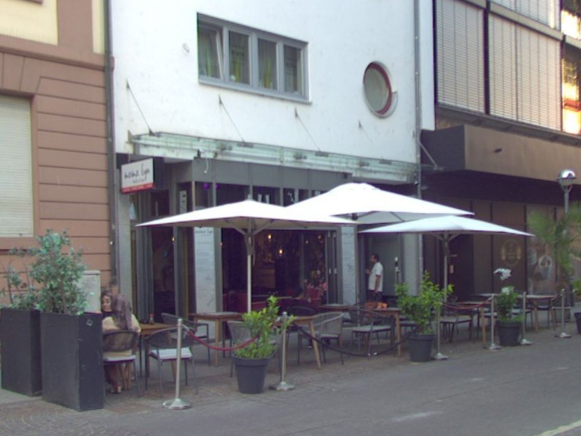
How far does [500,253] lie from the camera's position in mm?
19951

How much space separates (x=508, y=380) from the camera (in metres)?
8.88

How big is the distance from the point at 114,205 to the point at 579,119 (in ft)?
58.4

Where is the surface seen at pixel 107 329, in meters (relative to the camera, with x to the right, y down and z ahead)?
(-2.05, 1.22, 7.67)

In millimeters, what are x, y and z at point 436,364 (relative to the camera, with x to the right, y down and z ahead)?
(2188, 2132, 10442)

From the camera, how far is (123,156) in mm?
11744

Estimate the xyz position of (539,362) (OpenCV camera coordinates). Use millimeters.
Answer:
(3755, 2134, 10615)

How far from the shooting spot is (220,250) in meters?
13.2

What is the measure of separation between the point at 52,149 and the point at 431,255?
1003 cm

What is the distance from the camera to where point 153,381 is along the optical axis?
9.03 meters

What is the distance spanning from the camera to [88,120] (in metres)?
11.4

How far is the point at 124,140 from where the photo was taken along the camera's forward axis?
11.8 m

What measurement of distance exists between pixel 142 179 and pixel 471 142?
8.98m

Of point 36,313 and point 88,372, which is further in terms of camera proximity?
point 36,313

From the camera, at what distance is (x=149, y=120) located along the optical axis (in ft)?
40.2

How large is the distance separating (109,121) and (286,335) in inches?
201

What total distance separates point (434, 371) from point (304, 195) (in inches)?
235

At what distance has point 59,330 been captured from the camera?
739 cm

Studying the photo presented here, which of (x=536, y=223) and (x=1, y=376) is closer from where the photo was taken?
(x=1, y=376)

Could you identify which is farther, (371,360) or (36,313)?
(371,360)

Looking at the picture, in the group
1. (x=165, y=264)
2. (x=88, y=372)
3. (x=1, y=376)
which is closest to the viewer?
(x=88, y=372)

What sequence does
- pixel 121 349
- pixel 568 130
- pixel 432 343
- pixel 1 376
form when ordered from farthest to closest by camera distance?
pixel 568 130, pixel 432 343, pixel 1 376, pixel 121 349

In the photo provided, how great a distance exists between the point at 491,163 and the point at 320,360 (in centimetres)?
955
